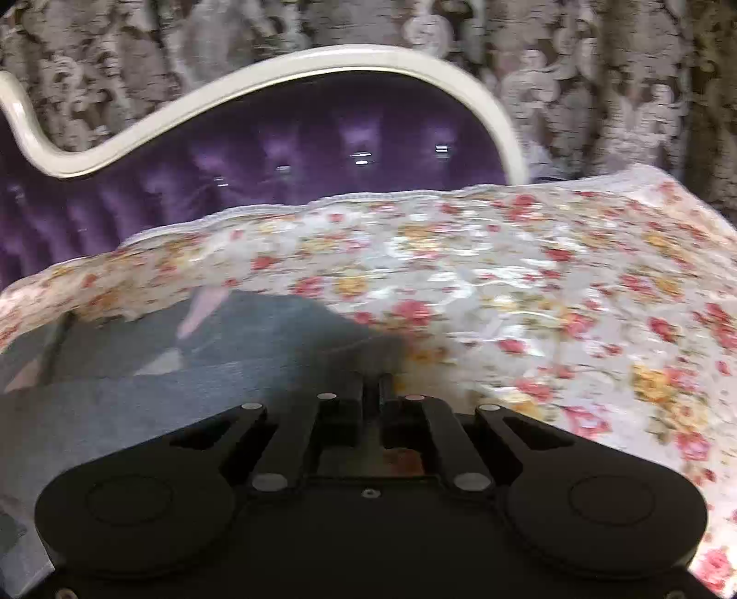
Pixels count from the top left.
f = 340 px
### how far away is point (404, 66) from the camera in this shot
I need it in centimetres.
34.8

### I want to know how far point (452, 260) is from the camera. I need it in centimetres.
24.8

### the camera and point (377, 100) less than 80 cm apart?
Yes

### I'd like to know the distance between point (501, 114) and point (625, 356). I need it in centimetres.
36.6

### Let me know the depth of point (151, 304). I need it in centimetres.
24.9

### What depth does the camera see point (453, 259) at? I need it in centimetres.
25.0

